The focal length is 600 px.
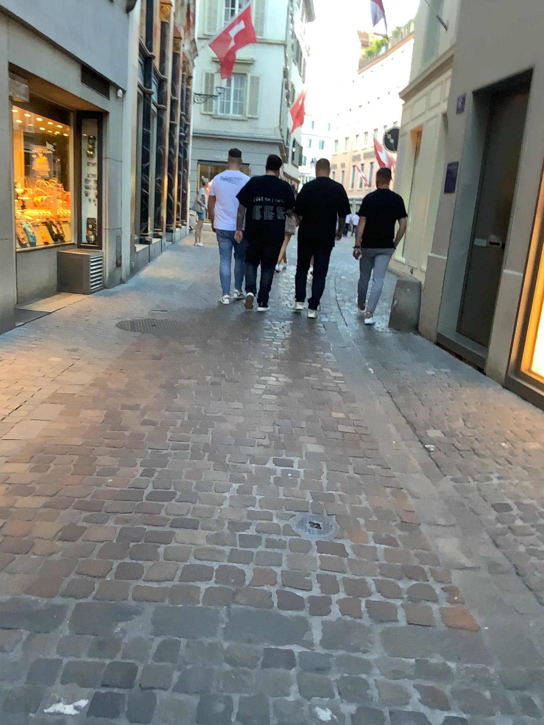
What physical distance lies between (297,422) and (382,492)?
88cm

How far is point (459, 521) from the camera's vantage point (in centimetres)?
262

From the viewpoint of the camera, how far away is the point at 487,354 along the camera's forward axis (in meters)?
4.82

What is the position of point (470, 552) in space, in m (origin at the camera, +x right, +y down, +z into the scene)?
(0.79, 0.78, 2.39)

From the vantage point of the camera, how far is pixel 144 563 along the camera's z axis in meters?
2.11

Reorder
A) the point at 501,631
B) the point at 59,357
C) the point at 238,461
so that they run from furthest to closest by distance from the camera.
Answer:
the point at 59,357 → the point at 238,461 → the point at 501,631

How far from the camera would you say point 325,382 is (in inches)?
175

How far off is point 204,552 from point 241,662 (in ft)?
1.83

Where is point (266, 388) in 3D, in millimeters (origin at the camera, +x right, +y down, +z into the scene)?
(-32, 232, 4188)

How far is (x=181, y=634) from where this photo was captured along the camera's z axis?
1.79 metres

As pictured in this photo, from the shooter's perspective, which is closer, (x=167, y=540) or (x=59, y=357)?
(x=167, y=540)

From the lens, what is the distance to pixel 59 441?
10.2ft

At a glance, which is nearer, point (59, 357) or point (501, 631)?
point (501, 631)

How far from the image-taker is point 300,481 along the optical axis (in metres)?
2.86

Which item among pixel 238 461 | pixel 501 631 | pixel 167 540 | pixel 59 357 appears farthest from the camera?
pixel 59 357

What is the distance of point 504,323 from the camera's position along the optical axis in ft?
15.1

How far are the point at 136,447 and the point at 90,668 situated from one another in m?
1.50

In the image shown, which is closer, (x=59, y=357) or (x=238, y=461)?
(x=238, y=461)

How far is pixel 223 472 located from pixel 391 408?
1.53m

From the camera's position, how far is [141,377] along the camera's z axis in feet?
14.1

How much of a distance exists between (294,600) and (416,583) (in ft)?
1.54

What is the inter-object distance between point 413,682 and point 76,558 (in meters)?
1.19

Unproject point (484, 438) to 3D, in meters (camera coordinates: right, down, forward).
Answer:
(1.24, 0.49, 3.51)
